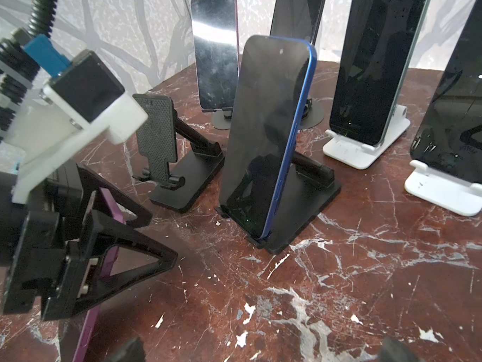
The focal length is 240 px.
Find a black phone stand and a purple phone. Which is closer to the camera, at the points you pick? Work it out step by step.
Black phone stand: pixel (311, 190), depth ≈ 27.9 cm
Purple phone: pixel (76, 328), depth ≈ 19.5 cm
Compare the depths: 19.5 < 27.9
Closer to the camera: purple phone
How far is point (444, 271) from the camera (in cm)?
20.2
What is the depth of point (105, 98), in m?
0.150
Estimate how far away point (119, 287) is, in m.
0.176
